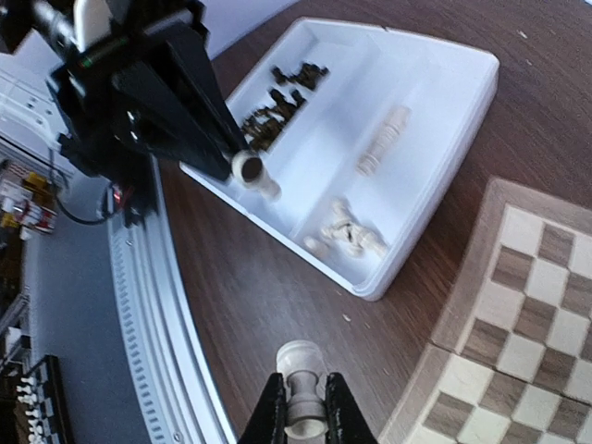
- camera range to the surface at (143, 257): 39.3 cm
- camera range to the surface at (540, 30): 27.0 cm
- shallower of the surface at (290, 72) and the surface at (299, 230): The surface at (299, 230)
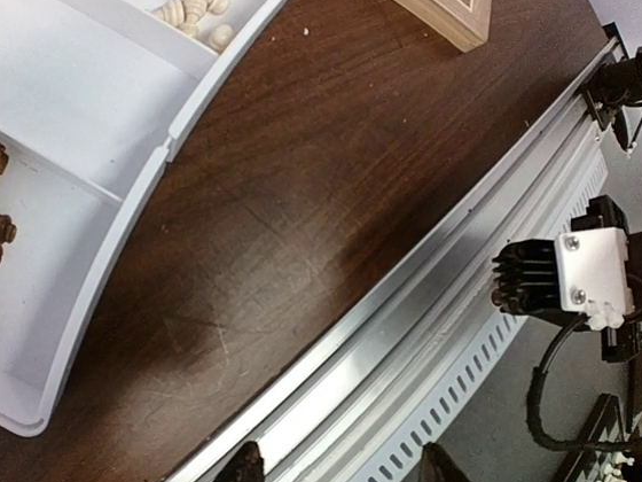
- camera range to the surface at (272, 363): 20.4 cm
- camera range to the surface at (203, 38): 19.0 cm
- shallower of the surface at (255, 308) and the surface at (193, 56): The surface at (193, 56)
